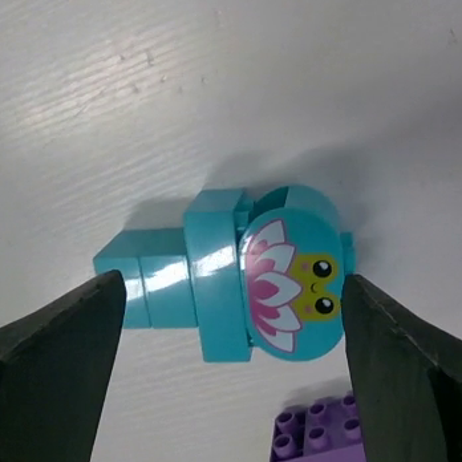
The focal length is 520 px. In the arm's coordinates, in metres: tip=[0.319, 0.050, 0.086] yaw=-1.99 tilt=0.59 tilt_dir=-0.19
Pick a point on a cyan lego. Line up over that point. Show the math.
Cyan lego: pixel (252, 270)
Going straight down, the gripper lands at: (253, 236)
Error right in the image ≈ -0.001 m
Error up in the image ≈ -0.013 m
Image right, in the arm's axes = (cos(yaw), sin(yaw)) = (cos(-1.99), sin(-1.99)) = (-0.407, -0.913)
Image up, in the arm's axes = (-sin(yaw), cos(yaw)) = (0.913, -0.407)
Move = error right × image right + error up × image up = -0.001 × (-0.407, -0.913) + (-0.013) × (0.913, -0.407) = (-0.011, 0.006) m
Goal = tip + move = (0.319, 0.050) + (-0.011, 0.006) = (0.308, 0.056) m
Length of the move = √((-0.011)² + 0.006²) = 0.013 m
Lined up already (within 0.02 m)? 0.013 < 0.02, so yes
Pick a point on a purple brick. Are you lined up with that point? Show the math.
Purple brick: pixel (316, 454)
Going straight down, the gripper lands at: (253, 236)
Error right in the image ≈ 0.026 m
Error up in the image ≈ -0.096 m
Image right, in the arm's axes = (cos(yaw), sin(yaw)) = (cos(-1.99), sin(-1.99)) = (-0.407, -0.913)
Image up, in the arm's axes = (-sin(yaw), cos(yaw)) = (0.913, -0.407)
Move = error right × image right + error up × image up = 0.026 × (-0.407, -0.913) + (-0.096) × (0.913, -0.407) = (-0.098, 0.015) m
Goal = tip + move = (0.319, 0.050) + (-0.098, 0.015) = (0.221, 0.065) m
Length of the move = √((-0.098)² + 0.015²) = 0.099 m
Lined up (within 0.02 m)? 0.099 ≥ 0.02, so no
